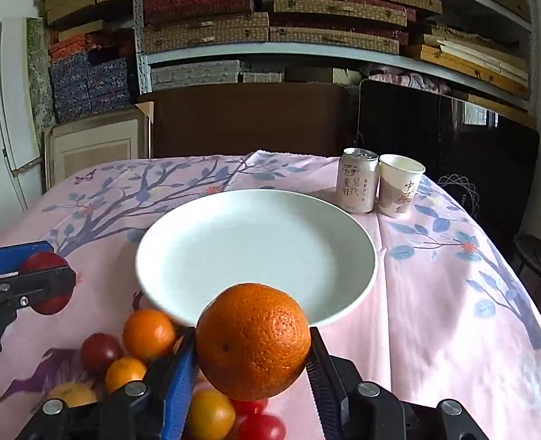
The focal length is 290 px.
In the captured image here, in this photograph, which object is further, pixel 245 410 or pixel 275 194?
pixel 275 194

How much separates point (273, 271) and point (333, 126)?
97.3 cm

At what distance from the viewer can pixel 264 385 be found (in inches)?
3.44

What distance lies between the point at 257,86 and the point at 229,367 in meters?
1.181

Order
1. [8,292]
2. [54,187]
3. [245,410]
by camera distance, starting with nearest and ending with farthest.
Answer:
[8,292] < [245,410] < [54,187]

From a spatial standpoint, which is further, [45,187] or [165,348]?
[45,187]

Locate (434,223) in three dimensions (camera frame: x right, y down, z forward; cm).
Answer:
(25.7, -0.3, 40.1)

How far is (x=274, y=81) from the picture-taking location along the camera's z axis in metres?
1.139

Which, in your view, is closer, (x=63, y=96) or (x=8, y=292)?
(x=8, y=292)

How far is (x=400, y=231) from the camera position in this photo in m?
0.388

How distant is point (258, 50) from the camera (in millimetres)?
1047

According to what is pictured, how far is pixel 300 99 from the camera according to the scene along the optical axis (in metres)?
1.108

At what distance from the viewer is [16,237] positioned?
0.365 meters

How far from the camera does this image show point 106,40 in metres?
1.196

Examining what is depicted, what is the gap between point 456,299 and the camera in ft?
0.862

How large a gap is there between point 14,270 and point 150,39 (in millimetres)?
1252

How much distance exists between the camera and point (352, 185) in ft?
1.364

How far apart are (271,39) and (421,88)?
672 millimetres

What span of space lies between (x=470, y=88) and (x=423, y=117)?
420mm

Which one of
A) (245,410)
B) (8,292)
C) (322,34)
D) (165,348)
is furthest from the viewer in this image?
(322,34)

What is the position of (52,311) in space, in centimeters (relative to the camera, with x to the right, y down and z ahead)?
(-13.8, 5.3, 13.7)

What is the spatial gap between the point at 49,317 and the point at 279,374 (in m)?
0.294

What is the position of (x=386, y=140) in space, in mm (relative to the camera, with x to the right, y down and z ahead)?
(458, -328, 1057)
